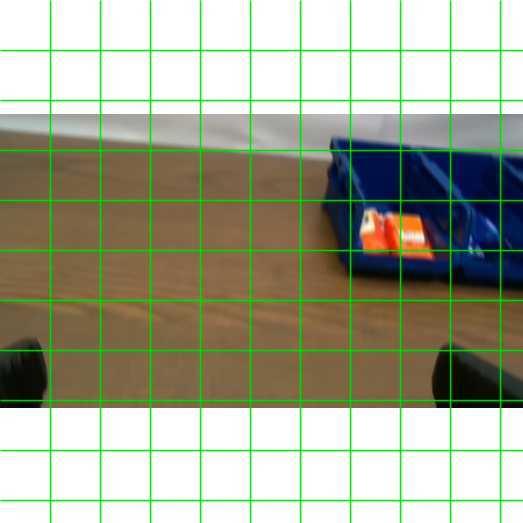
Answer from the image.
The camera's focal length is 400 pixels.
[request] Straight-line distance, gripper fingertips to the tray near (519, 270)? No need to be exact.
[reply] 0.38 m
